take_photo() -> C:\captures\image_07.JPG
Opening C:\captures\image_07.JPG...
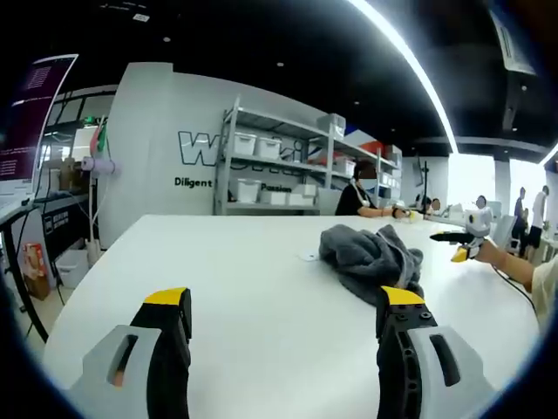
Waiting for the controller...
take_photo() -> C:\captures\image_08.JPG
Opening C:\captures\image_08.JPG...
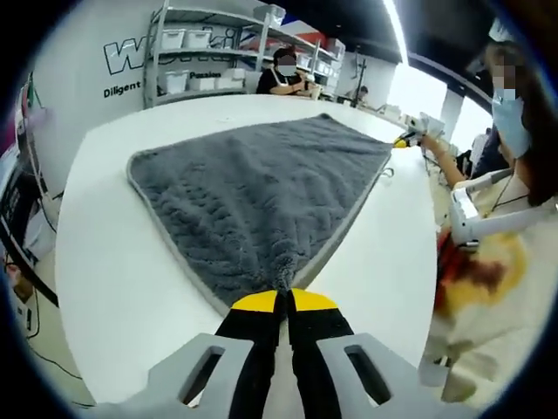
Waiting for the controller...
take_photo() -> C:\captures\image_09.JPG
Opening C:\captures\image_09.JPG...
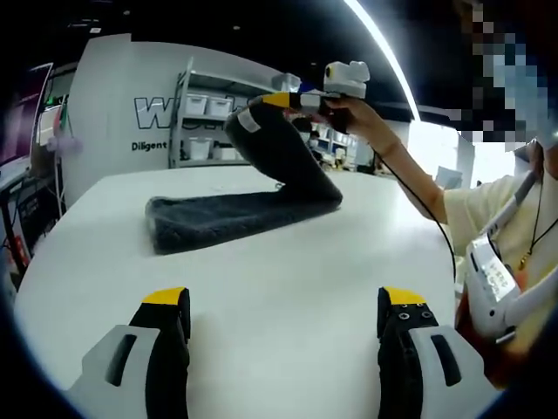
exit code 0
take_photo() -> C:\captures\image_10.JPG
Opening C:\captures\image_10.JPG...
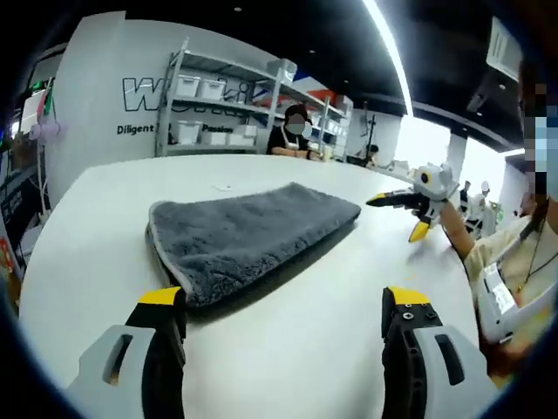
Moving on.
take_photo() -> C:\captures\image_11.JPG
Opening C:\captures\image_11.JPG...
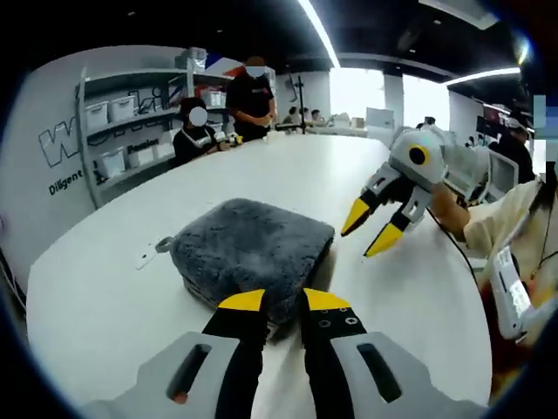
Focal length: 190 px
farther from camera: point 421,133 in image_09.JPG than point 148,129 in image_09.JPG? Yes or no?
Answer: yes
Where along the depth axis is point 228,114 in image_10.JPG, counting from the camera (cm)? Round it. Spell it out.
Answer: two hundred sixty centimetres
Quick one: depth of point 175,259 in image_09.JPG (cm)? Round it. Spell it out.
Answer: eighteen centimetres
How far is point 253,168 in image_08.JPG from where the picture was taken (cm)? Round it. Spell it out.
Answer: twenty-four centimetres
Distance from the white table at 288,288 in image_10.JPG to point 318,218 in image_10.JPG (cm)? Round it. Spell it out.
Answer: thirteen centimetres
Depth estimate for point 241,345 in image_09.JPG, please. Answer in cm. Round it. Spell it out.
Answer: ten centimetres
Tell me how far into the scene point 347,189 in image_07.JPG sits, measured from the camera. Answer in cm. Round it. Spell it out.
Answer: one hundred sixty-one centimetres
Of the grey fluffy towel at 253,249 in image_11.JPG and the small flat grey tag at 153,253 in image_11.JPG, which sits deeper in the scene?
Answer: the small flat grey tag
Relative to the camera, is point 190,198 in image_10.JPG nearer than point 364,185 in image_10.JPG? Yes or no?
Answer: yes
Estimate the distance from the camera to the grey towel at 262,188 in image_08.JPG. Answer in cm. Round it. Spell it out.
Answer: twenty-one centimetres
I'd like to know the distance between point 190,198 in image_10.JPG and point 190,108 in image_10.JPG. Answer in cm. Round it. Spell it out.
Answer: two hundred forty-nine centimetres
